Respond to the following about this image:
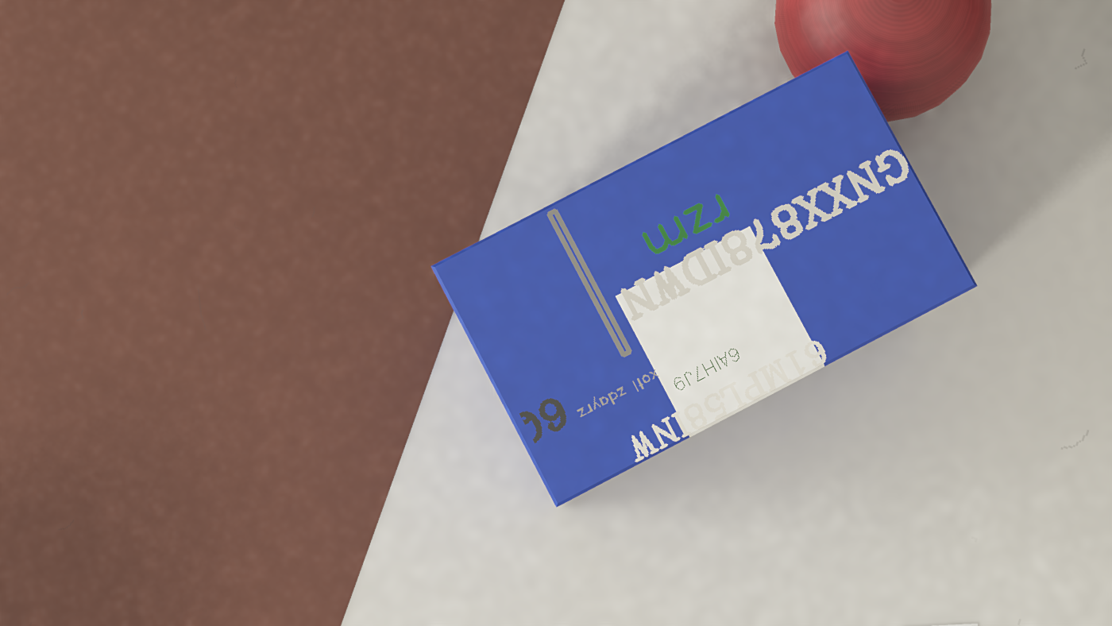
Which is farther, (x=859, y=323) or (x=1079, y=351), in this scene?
(x=1079, y=351)

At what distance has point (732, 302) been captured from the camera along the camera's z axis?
47.2cm

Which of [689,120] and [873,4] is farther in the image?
[689,120]

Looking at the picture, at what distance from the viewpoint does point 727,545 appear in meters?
0.551

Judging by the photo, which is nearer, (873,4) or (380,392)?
(873,4)

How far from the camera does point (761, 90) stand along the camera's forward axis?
22.26 inches

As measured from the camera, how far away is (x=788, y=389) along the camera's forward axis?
556mm

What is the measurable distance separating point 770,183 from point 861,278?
0.034 meters

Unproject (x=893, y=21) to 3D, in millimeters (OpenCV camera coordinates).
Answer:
(94, -81, 510)

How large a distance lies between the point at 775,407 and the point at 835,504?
0.111 feet

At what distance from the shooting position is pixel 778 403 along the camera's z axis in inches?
21.87

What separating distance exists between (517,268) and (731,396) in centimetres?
6.4

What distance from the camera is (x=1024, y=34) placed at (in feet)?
1.860

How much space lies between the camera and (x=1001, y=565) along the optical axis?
1.805ft

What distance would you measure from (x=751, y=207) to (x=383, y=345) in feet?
0.452

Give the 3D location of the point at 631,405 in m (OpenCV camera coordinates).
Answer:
(0.019, 0.024, 0.469)

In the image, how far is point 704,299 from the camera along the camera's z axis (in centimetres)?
47.2

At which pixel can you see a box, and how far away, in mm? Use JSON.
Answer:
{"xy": [702, 278], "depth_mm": 472}
